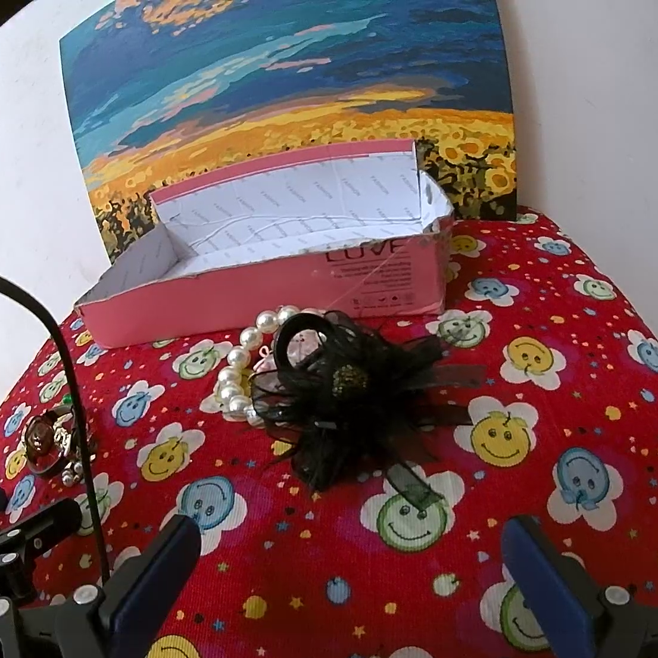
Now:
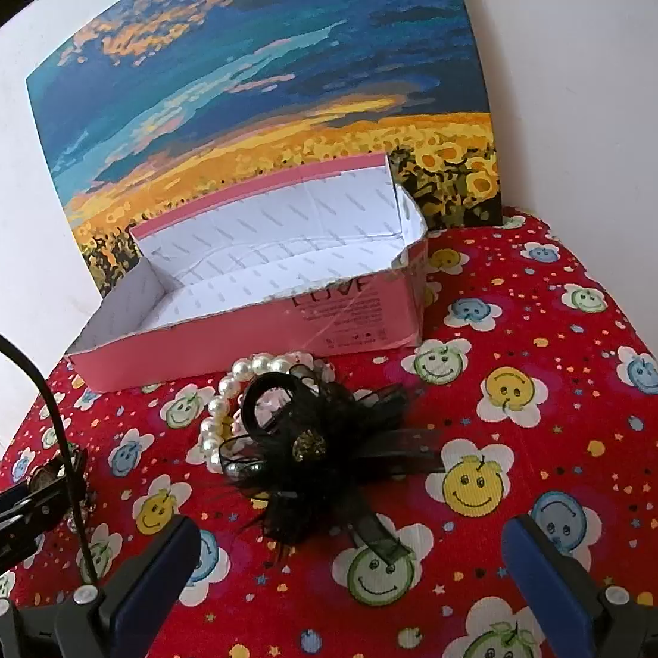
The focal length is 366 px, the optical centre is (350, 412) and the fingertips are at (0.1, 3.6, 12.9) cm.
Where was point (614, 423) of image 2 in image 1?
[628, 394]
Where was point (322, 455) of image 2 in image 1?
[363, 388]
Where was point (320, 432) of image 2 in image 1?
[361, 366]
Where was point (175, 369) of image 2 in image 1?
[191, 324]
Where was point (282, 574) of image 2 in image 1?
[305, 520]
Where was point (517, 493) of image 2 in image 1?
[543, 447]
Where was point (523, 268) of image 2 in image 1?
[537, 257]
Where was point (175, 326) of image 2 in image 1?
[201, 274]
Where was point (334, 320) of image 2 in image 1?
[364, 279]
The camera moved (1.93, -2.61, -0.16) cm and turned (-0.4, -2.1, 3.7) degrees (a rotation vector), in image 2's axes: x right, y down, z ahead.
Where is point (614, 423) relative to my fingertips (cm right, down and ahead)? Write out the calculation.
Same point in image 1: (628, 394)
Lens distortion: too large to triangulate
Estimated depth ≈ 14.8 cm
Right of the camera ≈ 13.3 cm
Down from the camera ≈ 0.6 cm
From the fingertips = (right, down, depth) − fingertips = (13.3, 0.6, 14.8) − (0.1, 3.6, 12.9) = (13.2, -3.0, 1.9) cm
Between the fingers? no
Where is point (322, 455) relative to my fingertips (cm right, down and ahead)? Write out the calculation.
Same point in image 1: (363, 388)
Lens distortion: small
Corrected for the turn = (363, 388) rotated by (0.4, 2.1, -3.7) degrees = (375, 384)
Disparity in y = 384 − 455 = -71 px
Pixels from centre = 384 − 412 = -28 px
Depth = (focal length × move down − pixels from centre × move ahead) ÷ disparity = (366 × (-2.61) − (-28) × (-0.16)) ÷ (-71) = (-955.26 − 4.48) ÷ (-71) = -959.74 ÷ (-71) = 13.5 cm
Right of the camera = (x − centre x) × depth ÷ focal length = (322 − 350) × 13.5 ÷ 366 = -1.0 cm
Down from the camera = (y − centre y) × depth ÷ focal length = (455 − 412) × 13.5 ÷ 366 = 1.6 cm
From the fingertips = (right, down, depth) − fingertips = (-1.0, 1.6, 13.5) − (0.1, 3.6, 12.9) = (-1.1, -2.0, 0.6) cm
Between the fingers? no
